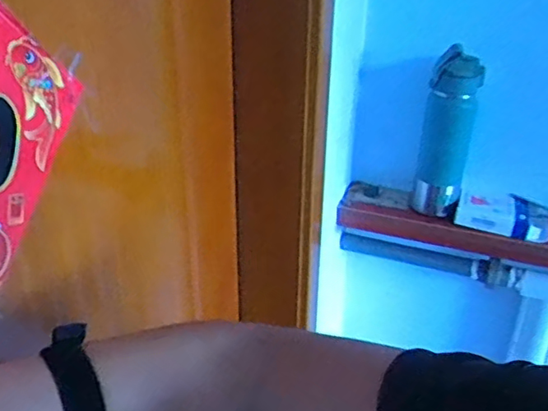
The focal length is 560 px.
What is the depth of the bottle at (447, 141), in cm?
94.5
